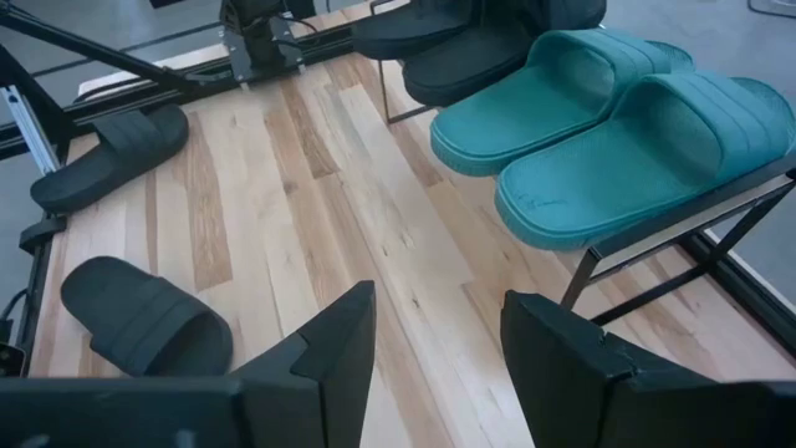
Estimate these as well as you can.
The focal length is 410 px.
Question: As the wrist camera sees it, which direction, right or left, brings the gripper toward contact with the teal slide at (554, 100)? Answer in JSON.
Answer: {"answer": "right"}

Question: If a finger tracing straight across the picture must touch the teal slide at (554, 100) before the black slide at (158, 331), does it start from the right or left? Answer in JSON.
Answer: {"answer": "right"}

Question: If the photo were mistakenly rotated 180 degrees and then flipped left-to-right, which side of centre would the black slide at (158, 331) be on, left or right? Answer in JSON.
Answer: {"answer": "left"}

